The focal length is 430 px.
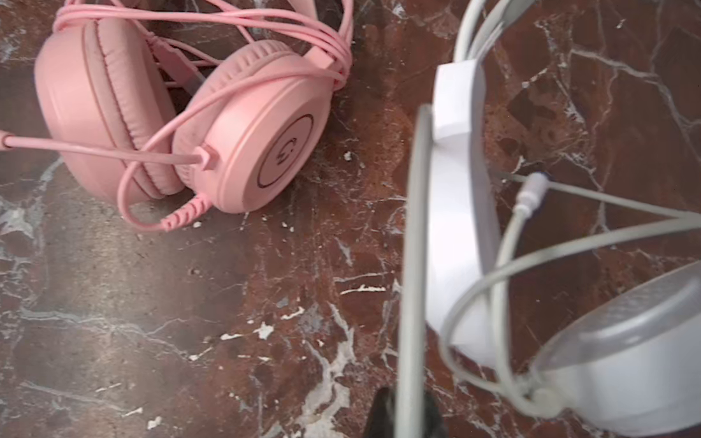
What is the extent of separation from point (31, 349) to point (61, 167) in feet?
0.359

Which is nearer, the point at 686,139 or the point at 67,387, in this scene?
the point at 67,387

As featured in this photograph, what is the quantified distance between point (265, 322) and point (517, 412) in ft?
0.615

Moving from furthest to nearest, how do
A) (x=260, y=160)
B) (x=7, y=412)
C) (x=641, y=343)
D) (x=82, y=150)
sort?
(x=7, y=412) → (x=260, y=160) → (x=82, y=150) → (x=641, y=343)

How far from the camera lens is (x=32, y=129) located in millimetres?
320

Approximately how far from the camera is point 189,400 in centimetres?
30.9

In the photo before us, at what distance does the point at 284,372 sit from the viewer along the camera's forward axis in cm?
31.2

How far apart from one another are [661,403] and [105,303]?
0.313 metres

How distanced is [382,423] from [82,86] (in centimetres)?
21.8

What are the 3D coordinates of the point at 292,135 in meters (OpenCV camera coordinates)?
(-0.033, -0.048, 0.262)

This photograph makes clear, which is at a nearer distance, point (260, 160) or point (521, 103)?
point (260, 160)

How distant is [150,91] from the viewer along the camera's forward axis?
241 mm

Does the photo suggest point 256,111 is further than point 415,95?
No

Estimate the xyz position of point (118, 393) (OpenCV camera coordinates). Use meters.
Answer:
(-0.144, 0.100, 0.308)

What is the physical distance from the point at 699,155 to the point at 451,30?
0.238 m

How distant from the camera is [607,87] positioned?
1.116ft

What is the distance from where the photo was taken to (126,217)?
0.758 feet

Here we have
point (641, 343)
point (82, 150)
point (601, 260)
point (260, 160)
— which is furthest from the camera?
point (601, 260)

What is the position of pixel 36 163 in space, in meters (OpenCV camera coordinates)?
(-0.211, -0.038, 0.318)

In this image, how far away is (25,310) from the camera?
31.0 centimetres

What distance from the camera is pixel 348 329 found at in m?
0.316

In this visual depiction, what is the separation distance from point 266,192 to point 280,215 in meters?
0.037

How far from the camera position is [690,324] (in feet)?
0.453
